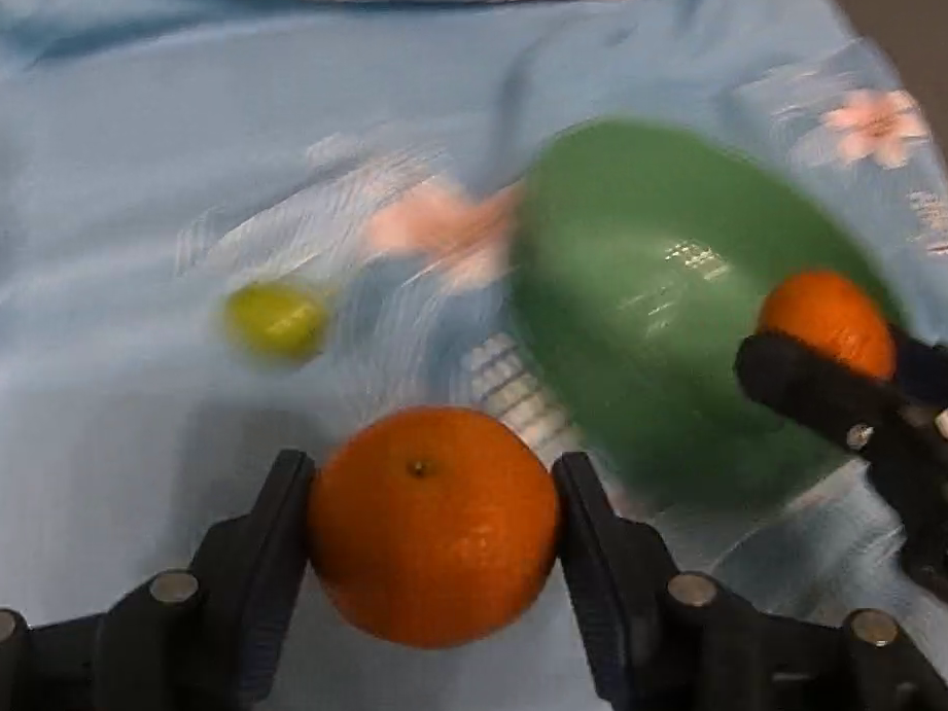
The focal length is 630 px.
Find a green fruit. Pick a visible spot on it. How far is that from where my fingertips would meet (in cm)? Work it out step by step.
Where the fingertips would meet: pixel (439, 474), depth ≈ 13.1 cm
Green fruit: pixel (274, 320), depth ≈ 24.5 cm
Forward = object depth - fingertip depth = 24.5 - 13.1 = 11.4 cm
Right of the fingertips ≈ -6.6 cm
Down from the fingertips ≈ -3.1 cm
Total distance = √(forward² + right² + down²) = √(11.4² + (-6.6)² + (-3.1)²) = 13.5 cm
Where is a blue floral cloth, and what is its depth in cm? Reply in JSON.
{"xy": [47, 212], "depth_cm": 27.2}
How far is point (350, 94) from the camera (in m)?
0.41
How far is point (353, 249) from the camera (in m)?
0.28
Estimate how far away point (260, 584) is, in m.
0.08
